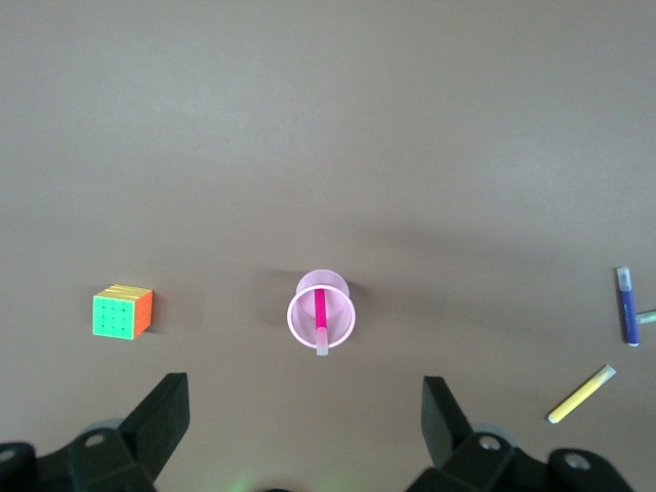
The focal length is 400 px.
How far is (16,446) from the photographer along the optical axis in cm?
10.1

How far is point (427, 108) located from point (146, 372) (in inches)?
23.83

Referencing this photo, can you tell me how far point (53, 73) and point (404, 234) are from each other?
1.817ft

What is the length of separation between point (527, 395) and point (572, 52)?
1.730ft

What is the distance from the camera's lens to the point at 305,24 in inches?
21.44

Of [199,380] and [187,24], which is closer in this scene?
[187,24]

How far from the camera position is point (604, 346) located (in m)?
0.637

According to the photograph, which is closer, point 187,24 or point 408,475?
point 187,24

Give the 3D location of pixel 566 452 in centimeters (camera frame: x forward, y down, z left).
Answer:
(10.1, 5.2, -6.0)

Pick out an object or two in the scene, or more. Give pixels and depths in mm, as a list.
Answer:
- marker (319, 311): 555 mm

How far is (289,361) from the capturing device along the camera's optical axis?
0.644 metres

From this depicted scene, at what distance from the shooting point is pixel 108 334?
57.7cm

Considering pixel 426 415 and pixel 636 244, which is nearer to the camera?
pixel 426 415

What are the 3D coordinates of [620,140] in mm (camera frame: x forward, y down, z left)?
(574, -160, -423)

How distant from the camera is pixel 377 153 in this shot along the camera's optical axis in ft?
1.900

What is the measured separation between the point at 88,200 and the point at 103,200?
2.2 centimetres

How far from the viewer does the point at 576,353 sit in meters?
0.640

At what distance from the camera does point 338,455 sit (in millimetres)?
678
